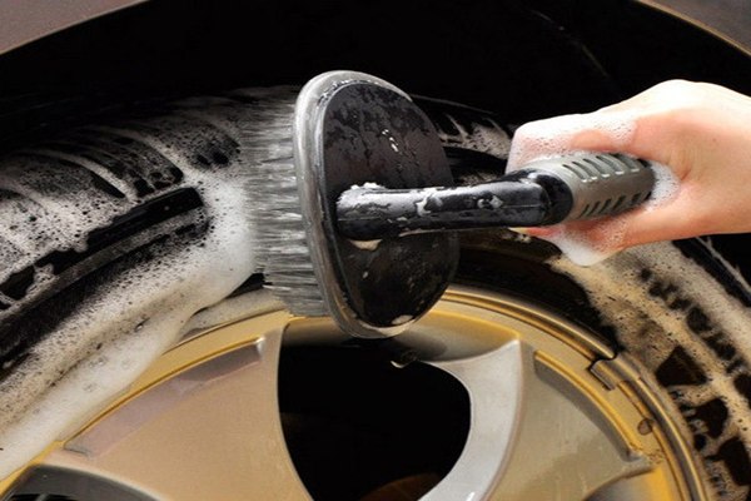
Query: How far away from the viewer does pixel (475, 318) sit? (in centimeters) Roughly is fine.
Result: roughly 104 cm
Query: From this vantage point, how far off is the textured grip at (600, 182)? (in centimeters) Roughly is fine.
Result: roughly 88 cm
Query: Between the brush handle at (502, 199) and pixel (434, 202), how far is it? (in centimeters) Roughly is fine.
Result: roughly 4 cm
Query: Say the depth of the brush handle at (502, 199). (in centimeters) Roughly is fine.
Result: roughly 83 cm
Query: Estimate, in the real 3D scene, the distance from pixel (113, 420) to the textured grip at (600, 182). (in centimeters) Roughly is fine.
Result: roughly 31 cm
Query: Could you estimate how far the brush head at (358, 157) is from the camera? (in centimeters) Roughly is fine.
Result: roughly 87 cm
Query: What's the depth of the wash brush at (397, 203) in this frame? (in centimeters) Roughly is fine.
Result: roughly 85 cm
